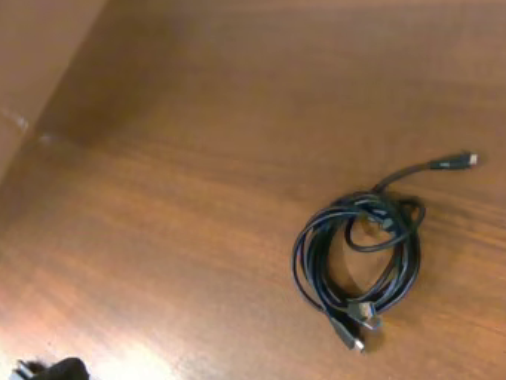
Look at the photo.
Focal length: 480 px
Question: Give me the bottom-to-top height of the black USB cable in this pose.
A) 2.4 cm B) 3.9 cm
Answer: A

